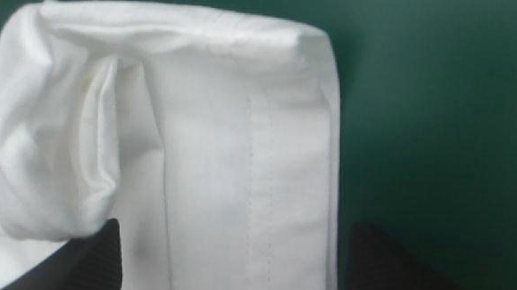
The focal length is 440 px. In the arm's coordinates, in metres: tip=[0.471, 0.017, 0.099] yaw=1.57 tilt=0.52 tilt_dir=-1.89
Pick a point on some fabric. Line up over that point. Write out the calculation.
Fabric: pixel (182, 121)
Spot straight below the gripper: (256, 234)
Gap right in the image ≈ -0.025 m
Gap up in the image ≈ 0.033 m
Image right, in the arm's axes = (cos(yaw), sin(yaw)) = (cos(1.57), sin(1.57)) = (0.001, 1.000)
Image up, in the arm's axes = (-sin(yaw), cos(yaw)) = (-1.000, 0.001)
Move = gap right · image right + gap up · image up = -0.025 · (0.001, 1.000) + 0.033 · (-1.000, 0.001) = (-0.033, -0.025) m
New position = tip + move = (0.471, 0.017) + (-0.033, -0.025) = (0.438, -0.008) m
Length of the move = √((-0.033)² + (-0.025)²) = 0.041 m
Lined up before moving (within 0.02 m)? 0.041 ≥ 0.02, so no
